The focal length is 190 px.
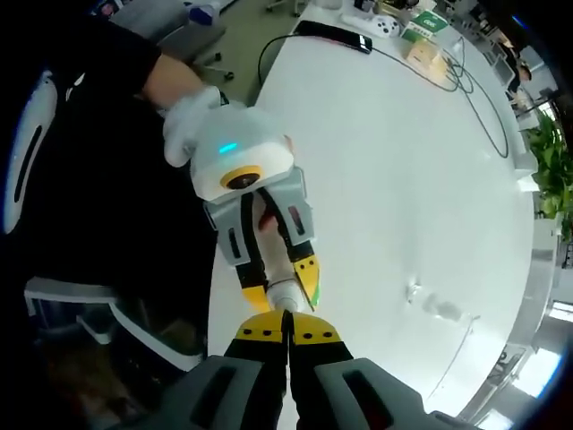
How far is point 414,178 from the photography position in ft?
0.845

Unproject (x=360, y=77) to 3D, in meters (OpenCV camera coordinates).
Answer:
(0.117, -0.259, 0.255)

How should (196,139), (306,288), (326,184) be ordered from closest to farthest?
(196,139)
(306,288)
(326,184)

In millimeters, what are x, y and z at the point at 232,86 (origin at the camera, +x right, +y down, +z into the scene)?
(-435, -929, 1014)

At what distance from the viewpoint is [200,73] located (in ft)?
3.131

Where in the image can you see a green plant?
(551,170)

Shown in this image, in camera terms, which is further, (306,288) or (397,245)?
(397,245)

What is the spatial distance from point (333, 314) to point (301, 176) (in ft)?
0.636

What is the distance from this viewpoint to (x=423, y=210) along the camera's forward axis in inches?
10.14

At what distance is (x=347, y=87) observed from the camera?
252mm

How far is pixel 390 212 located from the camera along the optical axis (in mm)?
252

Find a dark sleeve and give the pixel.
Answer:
(107,63)

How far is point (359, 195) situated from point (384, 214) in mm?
47

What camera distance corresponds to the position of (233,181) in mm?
107

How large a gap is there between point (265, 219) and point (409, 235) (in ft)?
0.700

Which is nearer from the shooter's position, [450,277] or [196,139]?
[196,139]

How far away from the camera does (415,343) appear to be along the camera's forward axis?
0.828 ft

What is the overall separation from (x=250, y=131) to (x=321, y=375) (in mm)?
117

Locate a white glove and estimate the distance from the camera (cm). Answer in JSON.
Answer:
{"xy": [188, 121], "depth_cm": 9.2}

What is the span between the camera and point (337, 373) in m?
0.052
